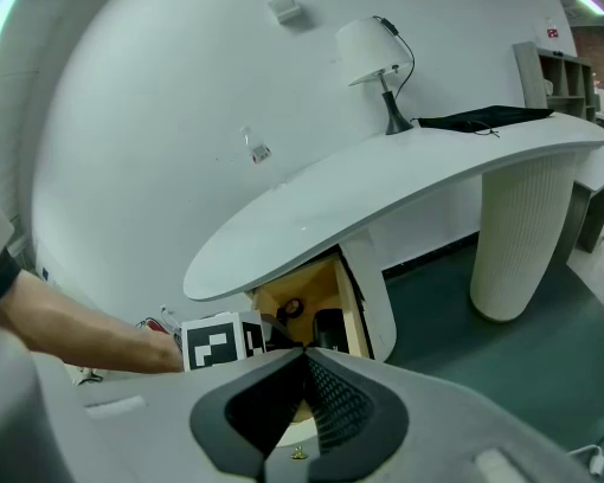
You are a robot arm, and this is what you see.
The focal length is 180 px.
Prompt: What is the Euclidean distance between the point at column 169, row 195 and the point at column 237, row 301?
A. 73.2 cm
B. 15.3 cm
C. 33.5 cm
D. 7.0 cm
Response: A

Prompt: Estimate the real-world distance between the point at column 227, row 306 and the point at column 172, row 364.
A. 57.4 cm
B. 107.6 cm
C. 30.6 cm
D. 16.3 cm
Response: B

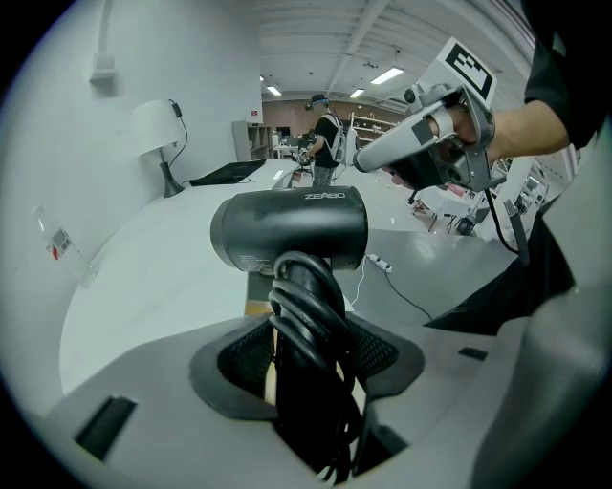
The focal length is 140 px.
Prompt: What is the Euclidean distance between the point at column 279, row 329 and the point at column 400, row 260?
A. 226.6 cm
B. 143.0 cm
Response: B

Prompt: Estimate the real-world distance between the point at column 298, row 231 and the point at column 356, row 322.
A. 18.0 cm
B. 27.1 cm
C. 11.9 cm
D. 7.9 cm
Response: D

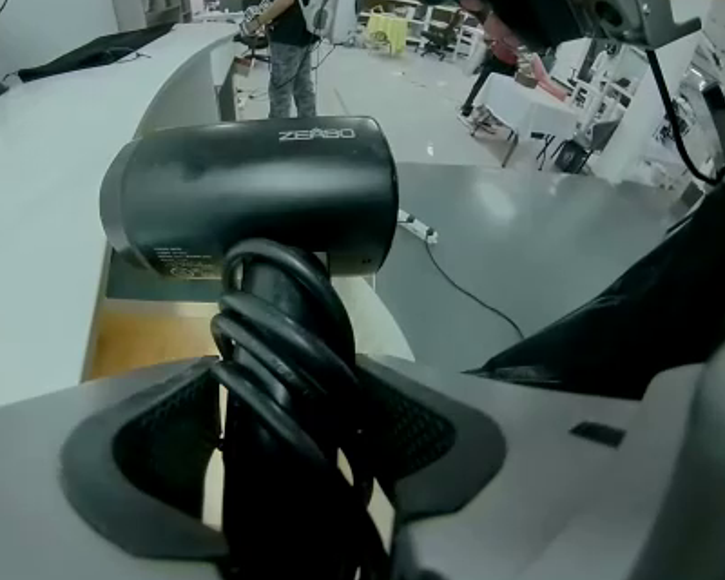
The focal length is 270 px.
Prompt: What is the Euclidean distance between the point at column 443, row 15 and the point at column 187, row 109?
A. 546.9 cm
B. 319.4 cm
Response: A

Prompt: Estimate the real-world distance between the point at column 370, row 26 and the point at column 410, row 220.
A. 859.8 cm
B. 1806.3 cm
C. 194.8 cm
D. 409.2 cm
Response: D

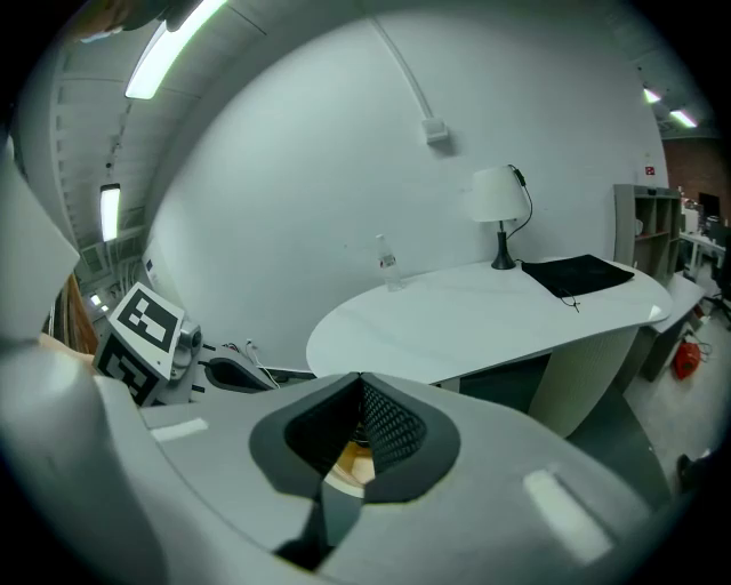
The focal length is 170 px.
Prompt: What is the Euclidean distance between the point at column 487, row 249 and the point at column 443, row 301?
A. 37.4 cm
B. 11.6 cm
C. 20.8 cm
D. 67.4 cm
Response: A

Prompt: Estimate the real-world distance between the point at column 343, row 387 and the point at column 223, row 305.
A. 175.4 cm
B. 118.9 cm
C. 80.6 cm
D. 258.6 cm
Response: A

